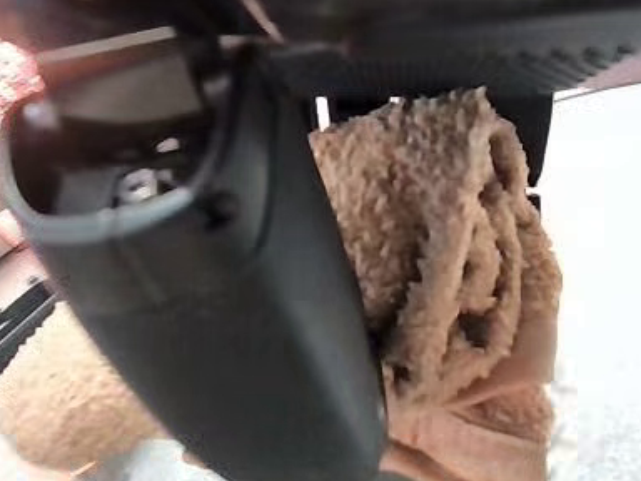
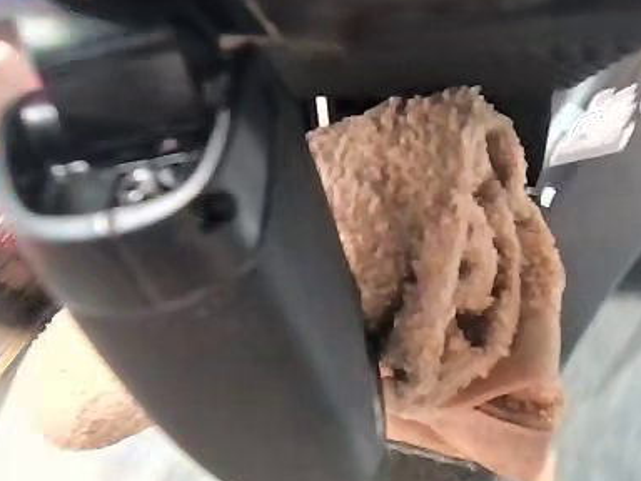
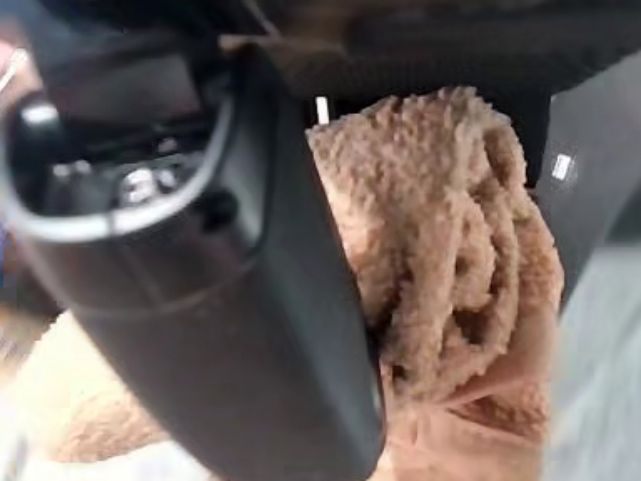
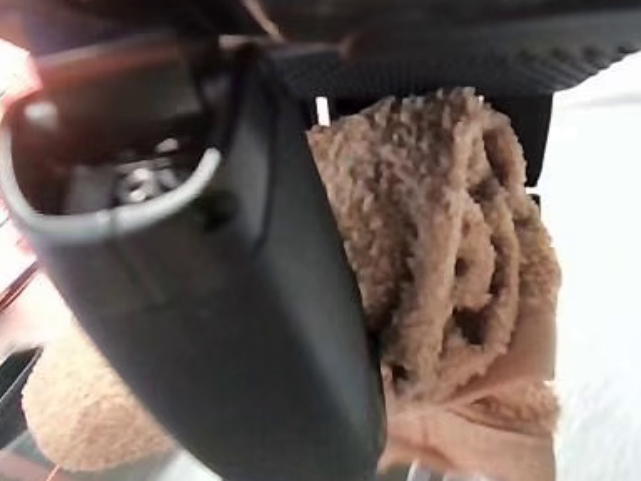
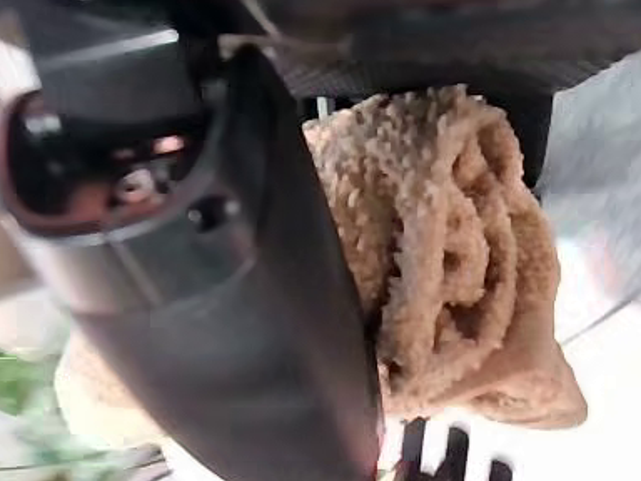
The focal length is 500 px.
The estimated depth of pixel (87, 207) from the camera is 6.1cm.
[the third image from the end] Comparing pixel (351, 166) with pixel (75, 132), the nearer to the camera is pixel (75, 132).
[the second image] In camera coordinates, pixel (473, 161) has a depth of 8.1cm.
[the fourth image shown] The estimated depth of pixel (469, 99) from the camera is 8.2cm.
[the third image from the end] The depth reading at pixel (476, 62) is 6.6cm.
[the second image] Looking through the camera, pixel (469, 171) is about 8.1cm away.
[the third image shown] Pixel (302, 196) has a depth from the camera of 6.9cm.
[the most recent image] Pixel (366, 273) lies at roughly 9.1cm from the camera.
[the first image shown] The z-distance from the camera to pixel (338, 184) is 9.0cm.
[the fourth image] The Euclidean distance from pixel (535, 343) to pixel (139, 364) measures 7.3cm.
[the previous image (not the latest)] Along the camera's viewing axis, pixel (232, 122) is 5.6cm out.
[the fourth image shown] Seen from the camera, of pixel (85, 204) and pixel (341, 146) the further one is pixel (341, 146).
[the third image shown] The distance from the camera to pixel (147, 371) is 6.9cm.
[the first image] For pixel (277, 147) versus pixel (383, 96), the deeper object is pixel (383, 96).
